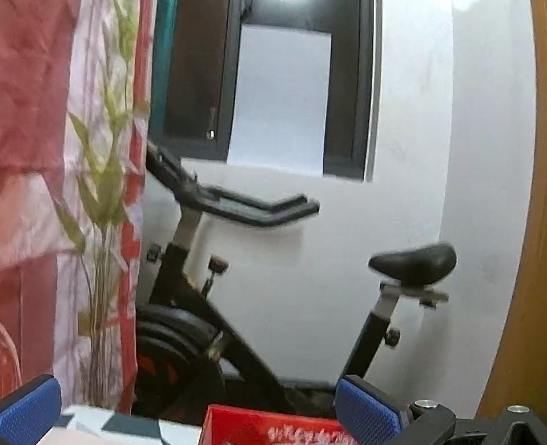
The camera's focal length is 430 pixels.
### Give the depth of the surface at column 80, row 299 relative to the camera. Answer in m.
around 0.717 metres

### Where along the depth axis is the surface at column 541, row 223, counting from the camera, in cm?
around 78.3 centimetres

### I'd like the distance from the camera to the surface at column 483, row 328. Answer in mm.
around 994 millimetres

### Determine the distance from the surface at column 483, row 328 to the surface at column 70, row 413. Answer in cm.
around 98.9 centimetres

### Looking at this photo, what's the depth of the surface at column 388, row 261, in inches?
around 44.0 inches

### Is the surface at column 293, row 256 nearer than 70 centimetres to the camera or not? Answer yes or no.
no

